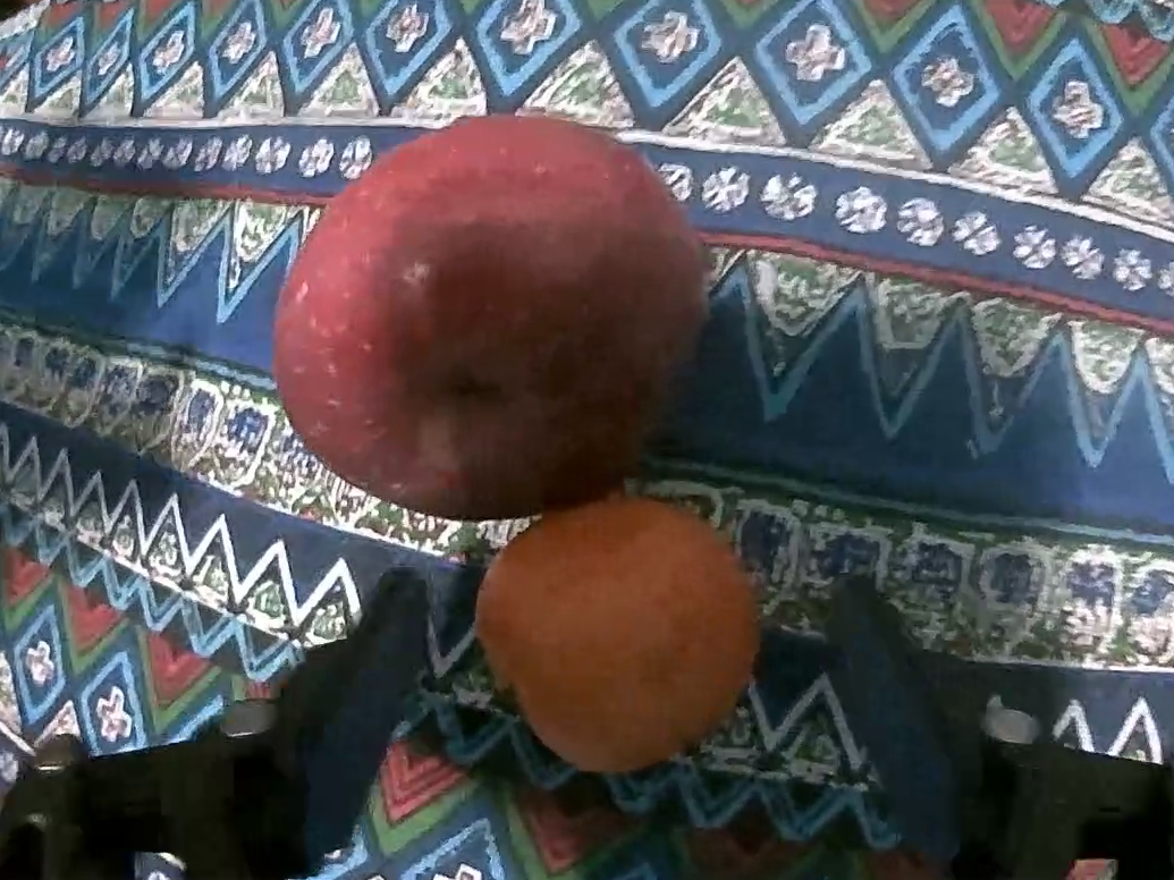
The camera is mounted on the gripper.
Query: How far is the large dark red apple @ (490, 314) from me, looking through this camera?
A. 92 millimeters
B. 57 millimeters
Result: A
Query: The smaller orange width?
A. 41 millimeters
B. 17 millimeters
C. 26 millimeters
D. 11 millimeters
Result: A
